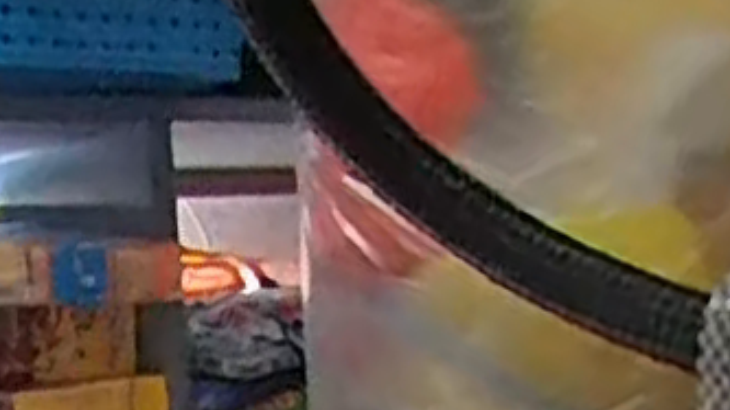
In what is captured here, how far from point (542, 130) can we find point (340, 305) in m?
0.118

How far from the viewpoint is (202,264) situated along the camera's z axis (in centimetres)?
119.6

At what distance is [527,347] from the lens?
55.9 cm

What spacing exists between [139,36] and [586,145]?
28.5cm

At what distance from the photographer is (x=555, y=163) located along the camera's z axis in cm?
56.0

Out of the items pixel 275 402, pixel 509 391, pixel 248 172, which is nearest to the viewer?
pixel 509 391

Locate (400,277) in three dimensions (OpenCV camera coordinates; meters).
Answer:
(0.015, 0.030, 0.565)

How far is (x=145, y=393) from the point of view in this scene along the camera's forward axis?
801 millimetres

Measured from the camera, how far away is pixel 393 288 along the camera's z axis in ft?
1.872

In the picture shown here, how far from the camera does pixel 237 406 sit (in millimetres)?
833

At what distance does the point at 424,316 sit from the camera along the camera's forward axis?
56.8cm

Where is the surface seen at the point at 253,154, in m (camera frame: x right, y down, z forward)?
(-0.098, -0.044, 1.172)

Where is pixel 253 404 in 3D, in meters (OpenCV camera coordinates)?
(-0.070, 0.125, 0.833)

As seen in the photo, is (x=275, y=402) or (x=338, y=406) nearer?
(x=338, y=406)

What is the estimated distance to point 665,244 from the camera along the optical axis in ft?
1.867

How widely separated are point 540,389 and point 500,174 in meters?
0.091

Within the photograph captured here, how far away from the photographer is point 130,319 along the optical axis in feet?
2.691

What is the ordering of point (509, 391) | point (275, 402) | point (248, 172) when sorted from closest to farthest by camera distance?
point (509, 391)
point (275, 402)
point (248, 172)

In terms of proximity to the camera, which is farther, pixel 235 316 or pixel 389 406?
pixel 235 316

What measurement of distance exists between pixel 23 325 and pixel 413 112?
0.338 meters

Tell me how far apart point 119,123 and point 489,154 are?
1.174 feet

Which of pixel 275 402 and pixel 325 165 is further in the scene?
pixel 275 402

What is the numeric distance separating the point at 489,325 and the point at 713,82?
0.157 meters
